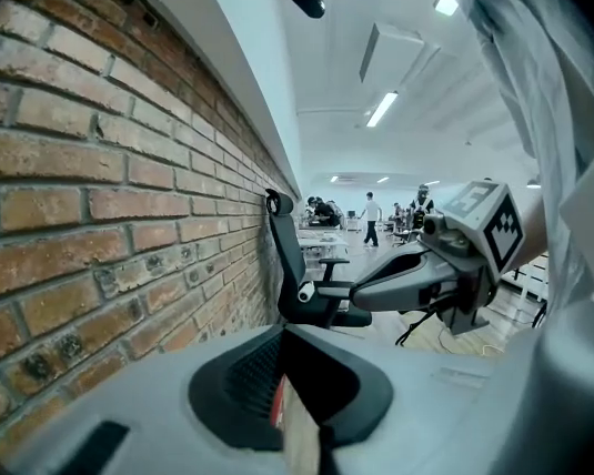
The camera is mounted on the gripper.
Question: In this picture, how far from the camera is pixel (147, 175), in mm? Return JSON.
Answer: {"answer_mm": 229}

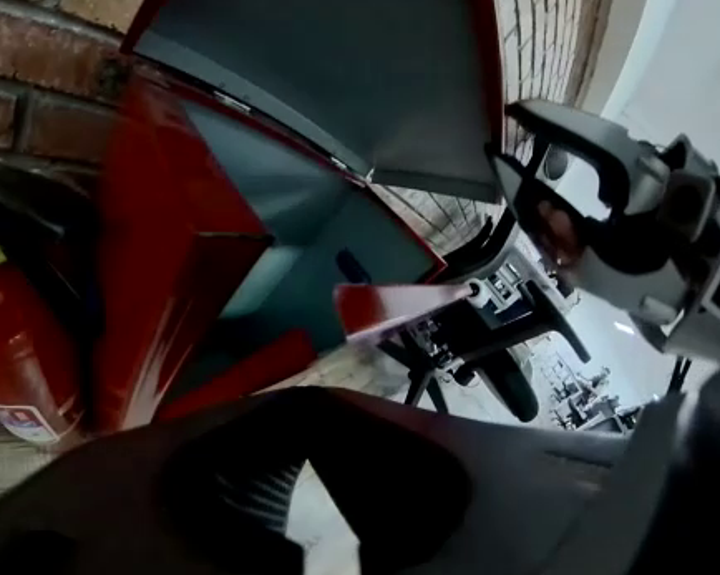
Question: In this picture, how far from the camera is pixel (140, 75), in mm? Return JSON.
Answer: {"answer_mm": 78}

